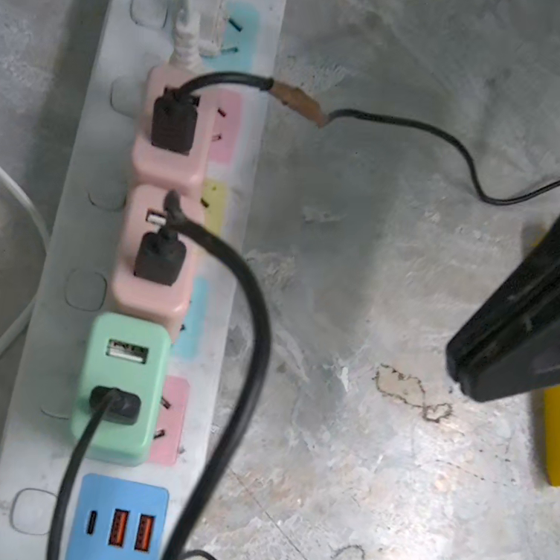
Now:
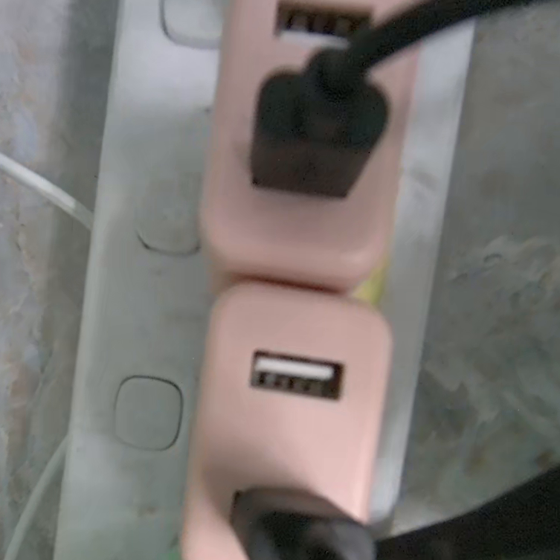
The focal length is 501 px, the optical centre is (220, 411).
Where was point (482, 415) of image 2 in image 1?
[248, 343]
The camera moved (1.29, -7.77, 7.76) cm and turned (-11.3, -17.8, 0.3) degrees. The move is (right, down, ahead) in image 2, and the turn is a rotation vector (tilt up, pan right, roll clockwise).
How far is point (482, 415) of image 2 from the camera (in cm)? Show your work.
In image 1: (248, 343)
Lens distortion: small
With the camera's turn undone = (248, 343) rotated by (11.3, 17.8, -0.3) degrees = (418, 228)
Parallax in y = 228 - 415 = -187 px
Pixels from centre = 228 - 411 = -183 px
Depth = (focal length × move down - pixels from centre × move ahead) / parallax = (501 × (-7.77) - (-183) × 7.76) / (-187) = (-3892.77 - (-1420.08)) / (-187) = -2472.69 / (-187) = 13.2 cm
